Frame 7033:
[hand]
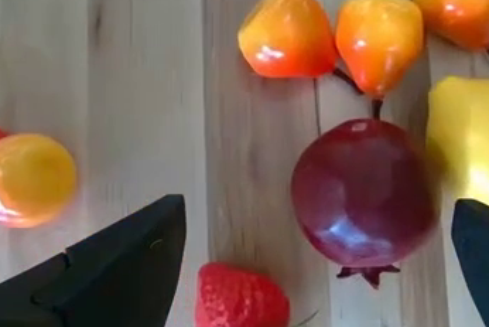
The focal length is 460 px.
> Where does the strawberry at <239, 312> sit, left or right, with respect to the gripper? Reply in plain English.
Left, I think.
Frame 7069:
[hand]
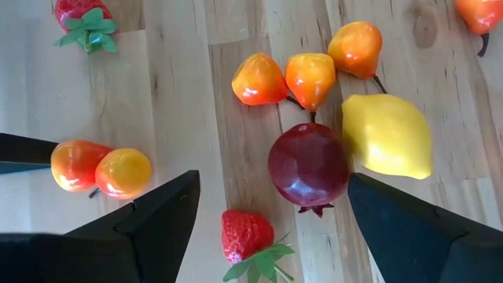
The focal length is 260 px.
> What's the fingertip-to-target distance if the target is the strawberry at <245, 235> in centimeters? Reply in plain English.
That's about 5.1cm.
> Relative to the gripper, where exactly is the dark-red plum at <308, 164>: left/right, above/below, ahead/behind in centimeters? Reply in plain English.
1.8cm right, 0.1cm up and 2.2cm forward in the gripper frame.
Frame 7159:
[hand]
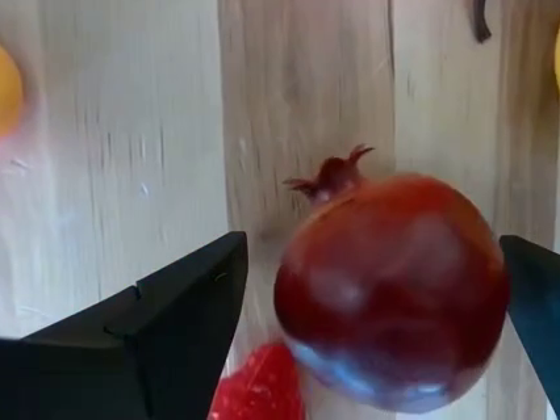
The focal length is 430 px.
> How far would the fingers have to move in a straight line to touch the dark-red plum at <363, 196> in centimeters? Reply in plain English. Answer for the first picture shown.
Estimated at 2.5cm.
